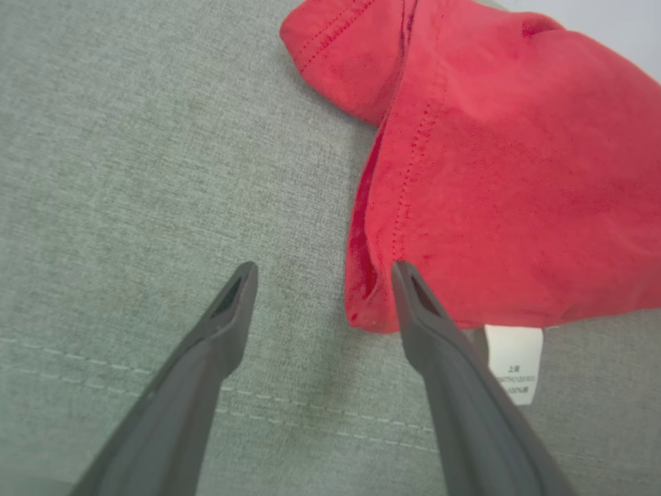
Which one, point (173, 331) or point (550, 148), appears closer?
point (173, 331)

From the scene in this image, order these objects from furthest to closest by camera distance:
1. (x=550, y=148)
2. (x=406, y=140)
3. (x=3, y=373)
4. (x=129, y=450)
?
(x=550, y=148), (x=406, y=140), (x=3, y=373), (x=129, y=450)

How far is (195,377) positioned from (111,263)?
0.057m

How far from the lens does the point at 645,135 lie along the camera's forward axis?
6.40 inches

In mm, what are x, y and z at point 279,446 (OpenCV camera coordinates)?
(-17, 67, 106)

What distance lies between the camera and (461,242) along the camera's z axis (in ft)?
0.447

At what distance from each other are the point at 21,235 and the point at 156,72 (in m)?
0.074

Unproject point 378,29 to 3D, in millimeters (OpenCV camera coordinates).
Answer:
(19, -87, 134)

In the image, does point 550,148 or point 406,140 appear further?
point 550,148

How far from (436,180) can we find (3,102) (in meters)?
0.154

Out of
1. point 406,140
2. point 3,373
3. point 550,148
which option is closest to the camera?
point 3,373

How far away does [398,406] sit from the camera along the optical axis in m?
0.120

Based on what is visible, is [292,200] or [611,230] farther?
[611,230]

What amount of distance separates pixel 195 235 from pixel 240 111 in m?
0.054

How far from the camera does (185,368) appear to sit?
6.7 centimetres

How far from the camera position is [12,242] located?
0.095m

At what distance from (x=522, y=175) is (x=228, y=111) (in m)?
0.127

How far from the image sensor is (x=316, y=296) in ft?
0.385

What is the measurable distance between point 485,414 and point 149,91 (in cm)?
14.3

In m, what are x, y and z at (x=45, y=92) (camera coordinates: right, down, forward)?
(-0.096, -0.052, 0.106)

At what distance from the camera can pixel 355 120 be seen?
0.486 feet

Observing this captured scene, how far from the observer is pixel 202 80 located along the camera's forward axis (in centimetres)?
12.9

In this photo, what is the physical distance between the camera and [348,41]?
134 mm
